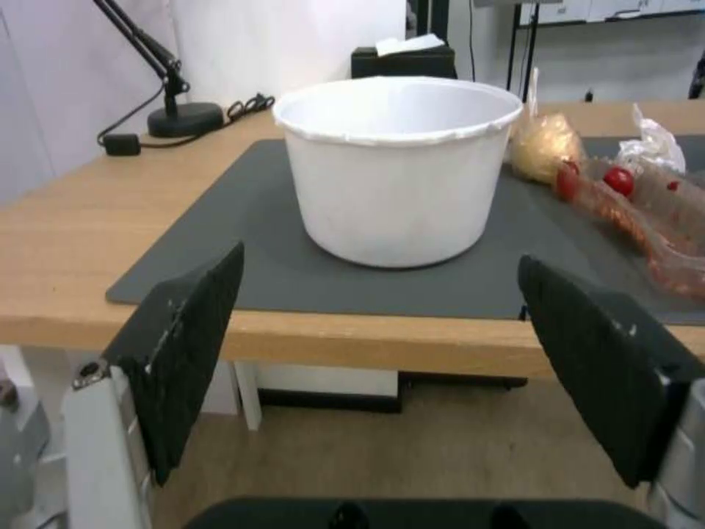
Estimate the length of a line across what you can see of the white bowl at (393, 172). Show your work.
Physical size ≈ 18.0 cm
Opposite edges: (292, 172), (499, 172)
Size in pixels = 499 − 292 = 207 px
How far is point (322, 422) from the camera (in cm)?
125.8
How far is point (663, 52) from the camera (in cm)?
273.2
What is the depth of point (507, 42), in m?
2.745
